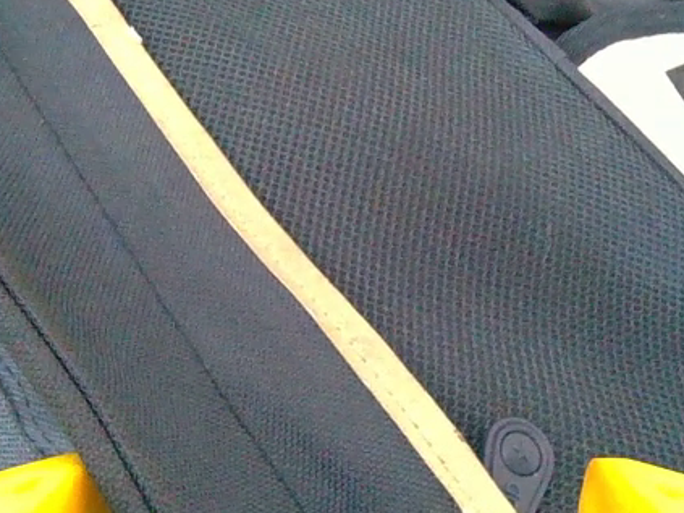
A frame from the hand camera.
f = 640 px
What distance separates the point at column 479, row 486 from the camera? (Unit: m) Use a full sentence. Relative to the camera, the point at column 479, row 486 sits at a depth of 0.118 metres.
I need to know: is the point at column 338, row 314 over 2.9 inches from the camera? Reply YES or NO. YES.
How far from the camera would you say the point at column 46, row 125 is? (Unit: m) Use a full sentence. The distance between the lens and the point at column 46, row 125 is 0.133 metres.
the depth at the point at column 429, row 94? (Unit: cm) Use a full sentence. The range from the camera to the point at column 429, row 94 is 16.1 centimetres.
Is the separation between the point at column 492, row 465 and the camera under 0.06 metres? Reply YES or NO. NO.
